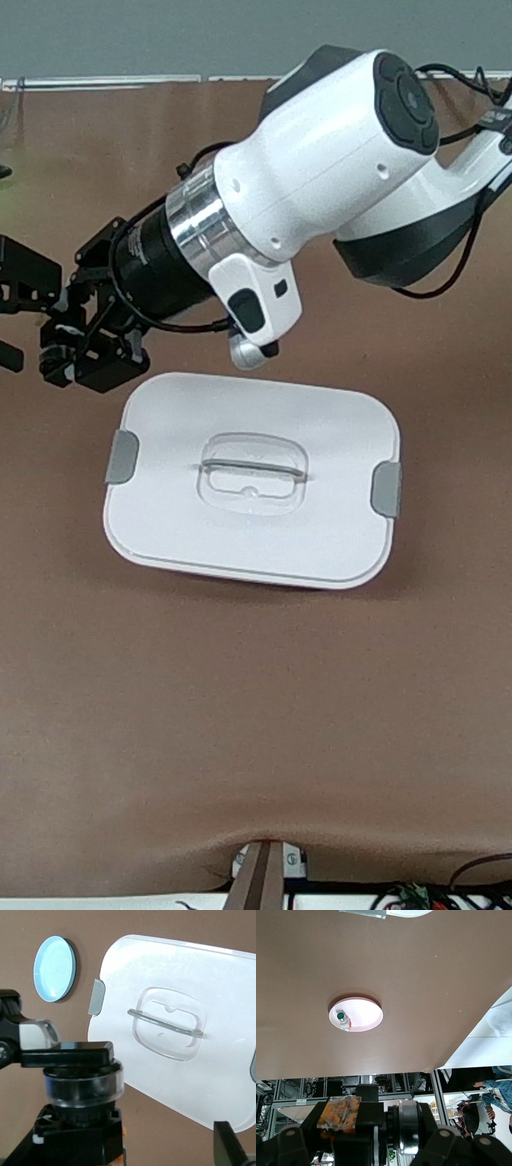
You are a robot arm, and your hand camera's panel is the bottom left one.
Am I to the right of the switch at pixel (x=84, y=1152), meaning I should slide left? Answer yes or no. yes
